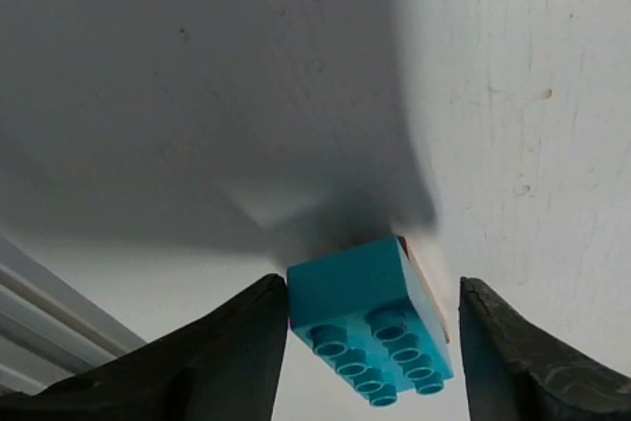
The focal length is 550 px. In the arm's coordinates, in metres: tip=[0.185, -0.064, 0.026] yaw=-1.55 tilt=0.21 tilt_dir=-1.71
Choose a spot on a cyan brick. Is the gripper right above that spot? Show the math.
Cyan brick: pixel (369, 318)
Where the gripper would land: (371, 288)
Error right in the image ~ -0.002 m
Error up in the image ~ 0.006 m (measured in the arm's xy plane; from this camera angle, the point appears below the landing spot)
Image right, in the arm's axes = (cos(yaw), sin(yaw)) = (cos(-1.55), sin(-1.55)) = (0.021, -1.000)
Image up, in the arm's axes = (-sin(yaw), cos(yaw)) = (1.000, 0.021)
Move = error right * image right + error up * image up = -0.002 * (0.021, -1.000) + 0.006 * (1.000, 0.021) = (0.006, 0.002) m
Goal = tip + move = (0.185, -0.064) + (0.006, 0.002) = (0.191, -0.062) m
Distance to move = sqrt(0.006**2 + 0.002**2) = 0.006 m
Lined up (within 0.02 m)? 0.006 < 0.02, so yes
